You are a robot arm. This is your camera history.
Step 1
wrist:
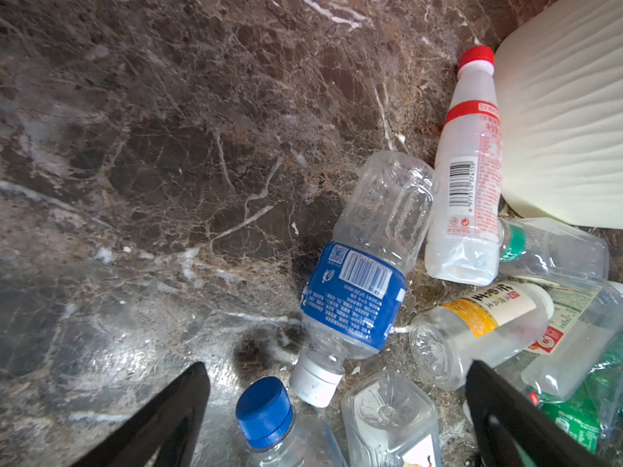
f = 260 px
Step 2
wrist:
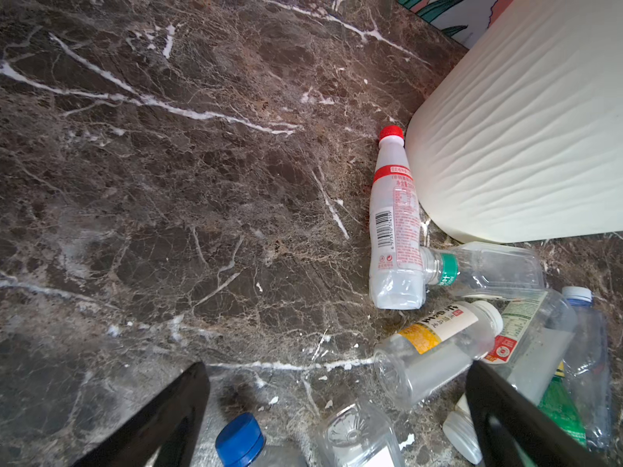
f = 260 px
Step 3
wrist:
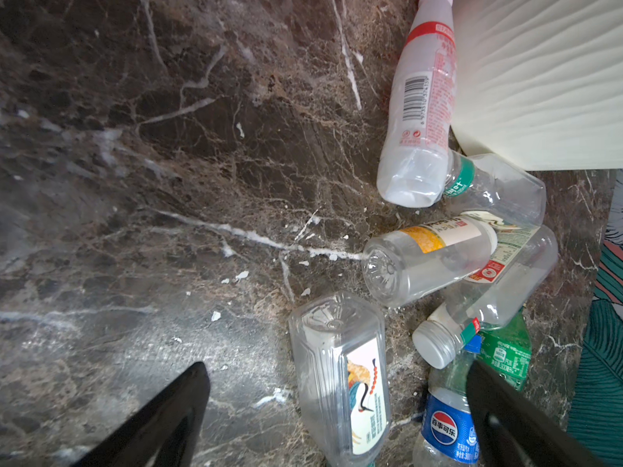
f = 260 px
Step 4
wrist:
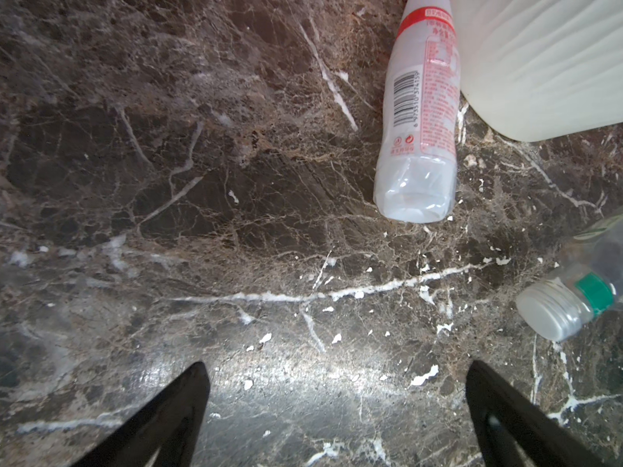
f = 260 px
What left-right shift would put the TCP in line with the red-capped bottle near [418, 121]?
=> 2.1 inches right.
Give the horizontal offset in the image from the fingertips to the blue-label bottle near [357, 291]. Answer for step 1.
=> 0.5 inches right.
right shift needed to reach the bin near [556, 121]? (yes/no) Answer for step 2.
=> Yes.
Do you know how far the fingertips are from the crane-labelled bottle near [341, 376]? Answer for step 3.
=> 3.2 inches.
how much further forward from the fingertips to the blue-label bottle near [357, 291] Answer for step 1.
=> 2.4 inches.
